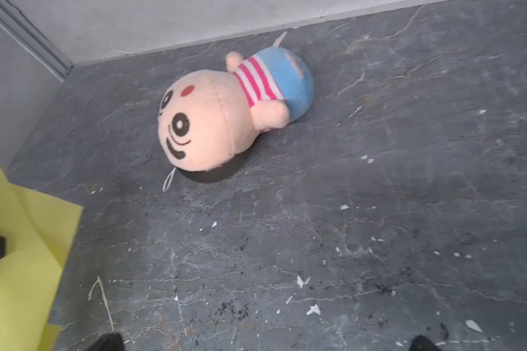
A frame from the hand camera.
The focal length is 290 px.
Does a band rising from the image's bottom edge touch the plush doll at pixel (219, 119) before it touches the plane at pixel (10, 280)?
No

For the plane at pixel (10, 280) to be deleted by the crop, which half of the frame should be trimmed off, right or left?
Left

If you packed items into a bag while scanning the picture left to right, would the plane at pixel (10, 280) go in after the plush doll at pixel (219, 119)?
No

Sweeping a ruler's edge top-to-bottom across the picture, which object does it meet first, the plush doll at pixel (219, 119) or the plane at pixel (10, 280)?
The plush doll

